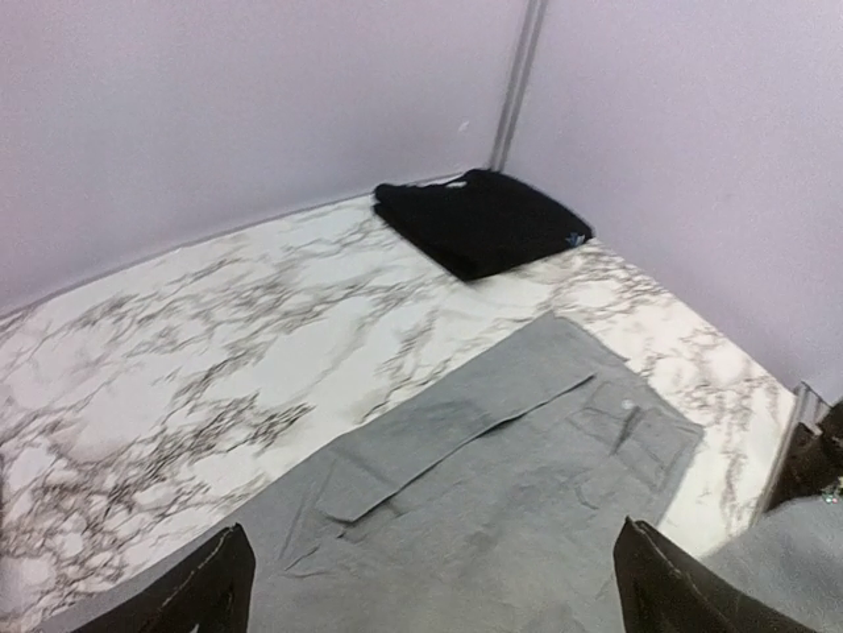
The approach-axis offset between the TCP and the grey cloth located at (x=466, y=513) is one hundred seventy-eight millimetres.
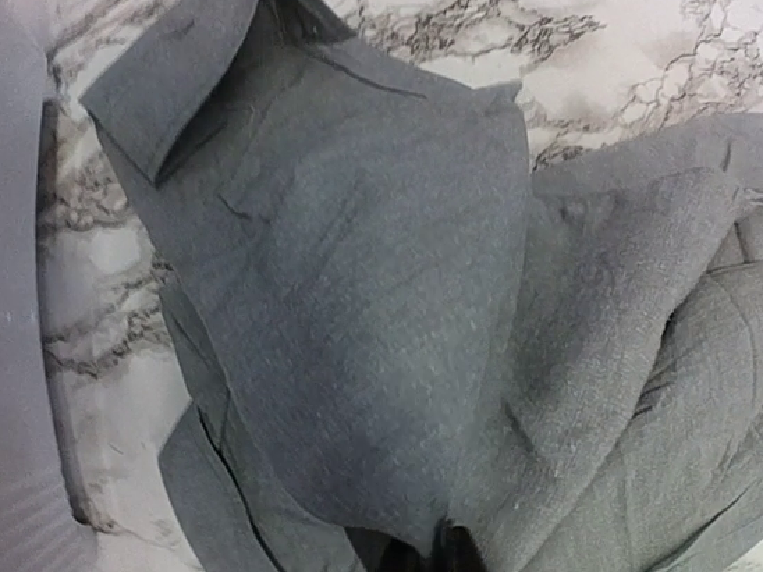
The approach-axis offset between the TCP and the grey cloth located at (x=604, y=370) is ninety-one millimetres.
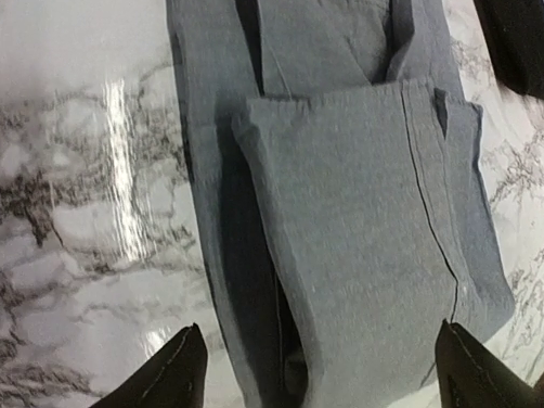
The approach-axis offset between the TCP and the grey cloth located at (x=305, y=3) is one hundred sixty-seven millimetres.
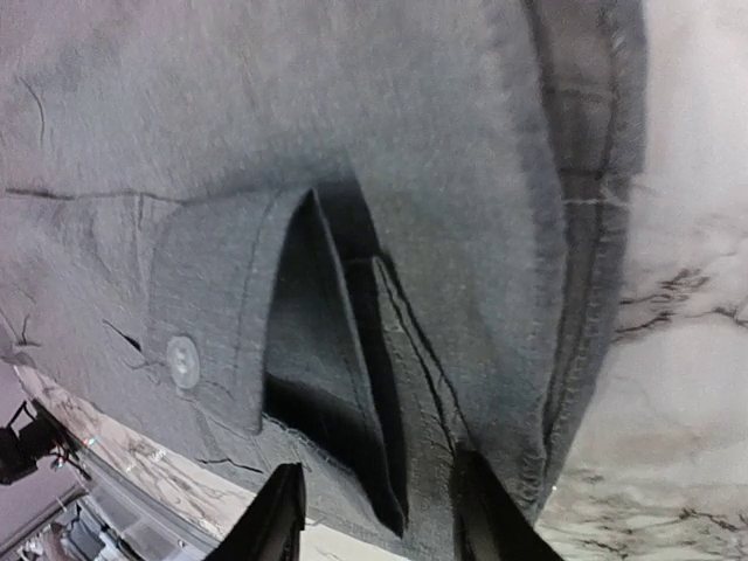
The approach-axis offset between the TCP and the grey cloth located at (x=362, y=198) is twenty-one millimetres.
